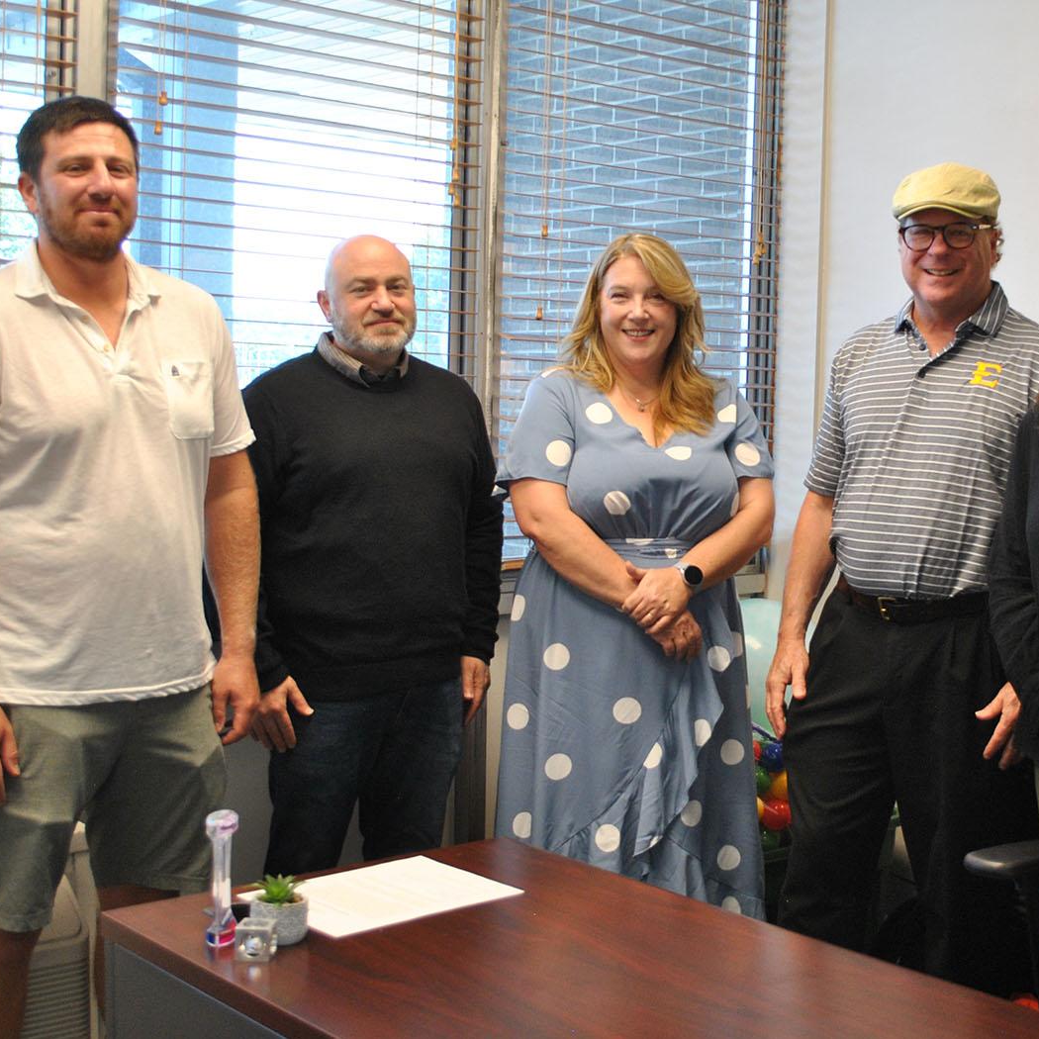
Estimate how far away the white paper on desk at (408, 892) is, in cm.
188.1
